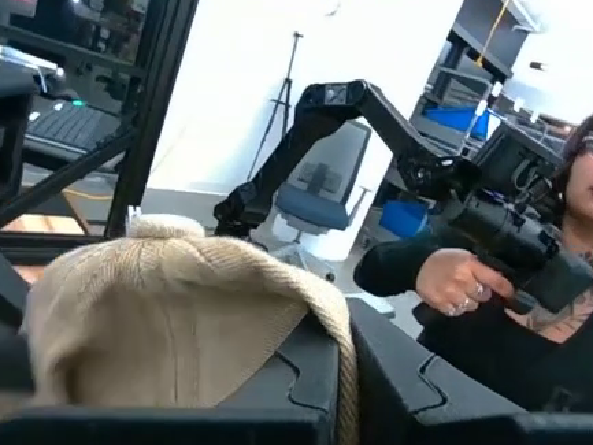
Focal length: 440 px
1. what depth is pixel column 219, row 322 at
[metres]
0.107 metres
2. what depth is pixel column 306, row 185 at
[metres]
3.364 metres
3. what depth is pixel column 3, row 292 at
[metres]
0.120 metres
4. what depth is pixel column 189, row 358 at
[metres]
0.109 metres
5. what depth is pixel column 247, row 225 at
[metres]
0.906 metres
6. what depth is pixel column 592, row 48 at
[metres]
3.944 metres
